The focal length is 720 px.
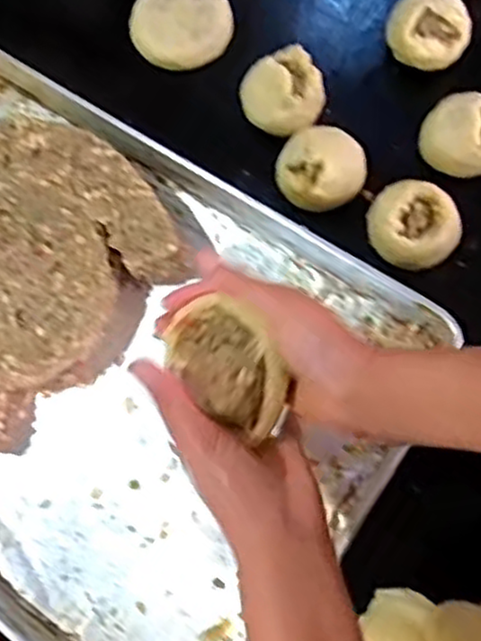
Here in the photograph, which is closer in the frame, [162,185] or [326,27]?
[162,185]

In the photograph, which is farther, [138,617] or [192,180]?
[192,180]

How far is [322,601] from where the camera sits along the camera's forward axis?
1.251ft

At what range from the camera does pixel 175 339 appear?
0.464 m

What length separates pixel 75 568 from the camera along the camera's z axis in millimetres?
614

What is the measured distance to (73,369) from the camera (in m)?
0.668

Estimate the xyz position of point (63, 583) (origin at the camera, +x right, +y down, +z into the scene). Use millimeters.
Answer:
(-147, 217, 609)

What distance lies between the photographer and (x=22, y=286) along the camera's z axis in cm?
63.0

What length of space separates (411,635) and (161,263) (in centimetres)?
35.6

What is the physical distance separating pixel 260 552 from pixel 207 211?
377mm

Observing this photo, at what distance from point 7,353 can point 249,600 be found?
333 mm

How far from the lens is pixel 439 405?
40.1 cm

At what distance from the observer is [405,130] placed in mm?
789

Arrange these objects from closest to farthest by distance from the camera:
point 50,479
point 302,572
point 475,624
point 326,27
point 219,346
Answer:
1. point 302,572
2. point 219,346
3. point 475,624
4. point 50,479
5. point 326,27

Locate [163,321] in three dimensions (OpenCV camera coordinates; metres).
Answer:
(-0.052, 0.000, 0.485)

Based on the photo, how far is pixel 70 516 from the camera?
628 mm

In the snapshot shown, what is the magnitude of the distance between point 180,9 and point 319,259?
12.08 inches

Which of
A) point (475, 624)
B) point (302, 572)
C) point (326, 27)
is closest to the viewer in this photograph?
point (302, 572)

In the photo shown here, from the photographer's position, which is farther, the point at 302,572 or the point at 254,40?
the point at 254,40

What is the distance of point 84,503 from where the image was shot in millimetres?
631

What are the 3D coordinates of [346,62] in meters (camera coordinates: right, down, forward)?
(0.118, -0.287, 0.787)

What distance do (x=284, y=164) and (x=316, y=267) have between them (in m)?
0.099

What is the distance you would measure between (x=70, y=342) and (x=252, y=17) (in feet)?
1.421
